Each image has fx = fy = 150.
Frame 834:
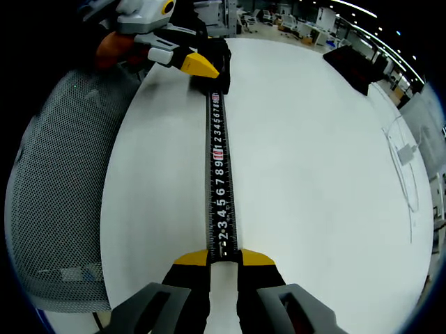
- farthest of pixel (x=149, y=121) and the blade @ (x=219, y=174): Pixel (x=149, y=121).
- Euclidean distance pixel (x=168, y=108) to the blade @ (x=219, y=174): 13.4 cm.
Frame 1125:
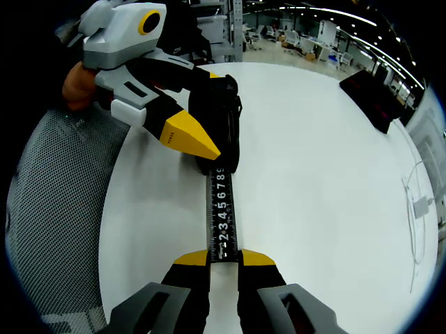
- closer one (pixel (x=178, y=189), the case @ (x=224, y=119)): The case @ (x=224, y=119).
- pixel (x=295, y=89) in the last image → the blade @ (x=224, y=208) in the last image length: 28.2 cm.
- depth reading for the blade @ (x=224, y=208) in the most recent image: 12.4 cm.
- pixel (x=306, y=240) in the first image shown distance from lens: 12.3 cm.
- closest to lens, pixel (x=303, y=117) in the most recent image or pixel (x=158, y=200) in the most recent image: Pixel (x=158, y=200) in the most recent image.
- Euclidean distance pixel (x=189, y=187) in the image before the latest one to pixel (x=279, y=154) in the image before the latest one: 10.4 cm.
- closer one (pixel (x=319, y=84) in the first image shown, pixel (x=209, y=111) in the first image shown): Pixel (x=209, y=111) in the first image shown.
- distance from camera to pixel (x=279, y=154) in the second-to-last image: 15.6 cm.
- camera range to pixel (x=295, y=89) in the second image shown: 24.2 cm.
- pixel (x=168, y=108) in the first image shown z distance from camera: 18.9 cm.
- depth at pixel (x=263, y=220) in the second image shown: 13.6 cm.
